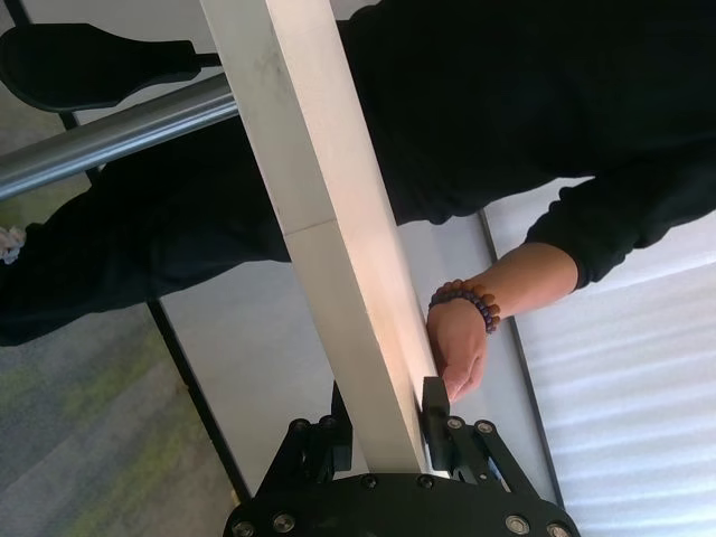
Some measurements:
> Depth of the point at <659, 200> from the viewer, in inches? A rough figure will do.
21 inches or so.
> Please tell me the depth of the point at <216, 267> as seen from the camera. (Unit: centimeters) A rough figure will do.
It's roughly 69 centimeters from the lens.
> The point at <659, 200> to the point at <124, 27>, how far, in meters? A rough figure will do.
That's roughly 1.28 meters.
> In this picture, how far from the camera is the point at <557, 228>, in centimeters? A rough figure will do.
About 55 centimeters.
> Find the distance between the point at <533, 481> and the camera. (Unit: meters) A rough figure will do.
The depth is 1.35 meters.
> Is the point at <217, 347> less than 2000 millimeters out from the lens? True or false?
True
